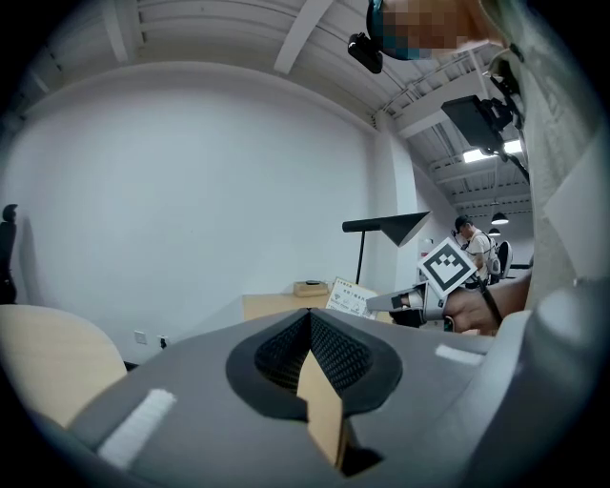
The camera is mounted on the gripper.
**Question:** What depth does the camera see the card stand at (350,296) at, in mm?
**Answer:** Roughly 292 millimetres.

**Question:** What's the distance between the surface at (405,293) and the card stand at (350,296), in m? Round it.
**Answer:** approx 0.12 metres

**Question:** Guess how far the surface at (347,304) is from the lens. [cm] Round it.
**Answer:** 29 centimetres.

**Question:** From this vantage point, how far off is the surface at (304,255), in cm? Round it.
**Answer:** That's 108 centimetres.

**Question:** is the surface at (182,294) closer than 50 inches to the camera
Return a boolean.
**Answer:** true

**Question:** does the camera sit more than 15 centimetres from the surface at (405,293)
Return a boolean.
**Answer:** true

